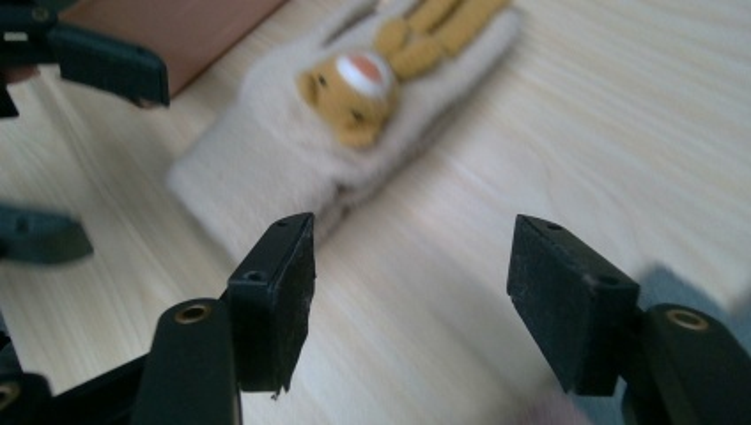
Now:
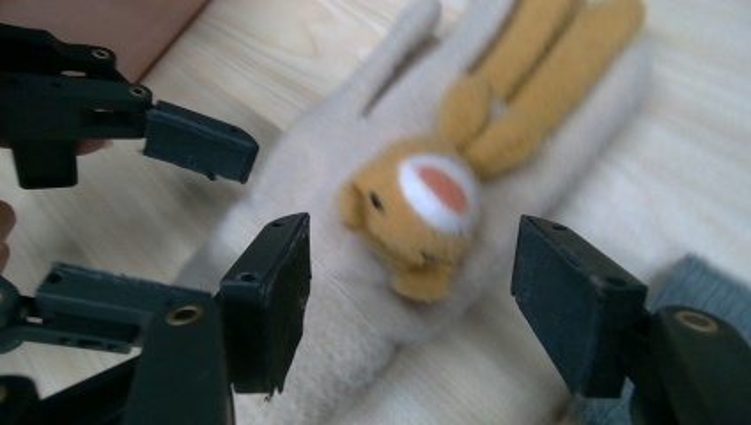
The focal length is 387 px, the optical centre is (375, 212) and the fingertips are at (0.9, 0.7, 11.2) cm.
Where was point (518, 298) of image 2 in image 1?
[513, 297]
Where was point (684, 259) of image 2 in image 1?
[655, 269]
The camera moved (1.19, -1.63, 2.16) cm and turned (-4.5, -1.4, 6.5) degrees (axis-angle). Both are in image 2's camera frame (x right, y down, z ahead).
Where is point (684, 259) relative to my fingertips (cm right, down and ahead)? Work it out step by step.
Match in image 1: (655, 269)
Lens distortion: small
With the camera's turn undone = (655, 269) rotated by (4.5, 1.4, -6.5) degrees = (671, 206)
Parallax in y = 206 − 259 = -53 px
Pixels from centre = 206 − 212 = -6 px
Depth = (focal length × move down − pixels from centre × move ahead) / parallax = (387 × (-1.63) − (-6) × 2.16) / (-53) = (-630.81 − (-12.96)) / (-53) = -617.85 / (-53) = 11.7 cm
Right of the camera ≈ 9.5 cm
Down from the camera ≈ 1.4 cm
From the fingertips = (right, down, depth) − fingertips = (9.5, 1.4, 11.7) − (0.9, 0.7, 11.2) = (8.6, 0.7, 0.5) cm
Between the fingers? no
